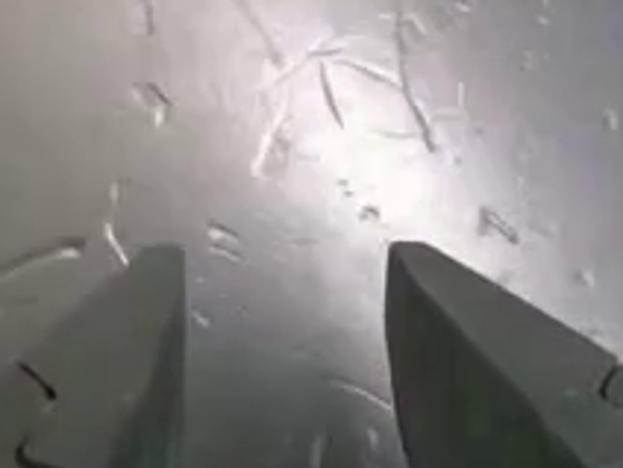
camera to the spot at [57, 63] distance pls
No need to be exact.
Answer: 0.16 m
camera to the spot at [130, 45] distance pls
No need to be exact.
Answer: 0.17 m
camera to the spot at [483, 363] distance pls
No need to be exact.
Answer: 0.08 m
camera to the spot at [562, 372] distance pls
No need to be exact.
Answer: 0.08 m
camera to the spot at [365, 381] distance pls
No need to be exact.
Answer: 0.16 m
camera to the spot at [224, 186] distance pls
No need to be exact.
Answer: 0.16 m
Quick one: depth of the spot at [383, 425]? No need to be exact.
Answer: 0.16 m
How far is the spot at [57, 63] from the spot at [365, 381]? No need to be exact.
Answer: 0.08 m
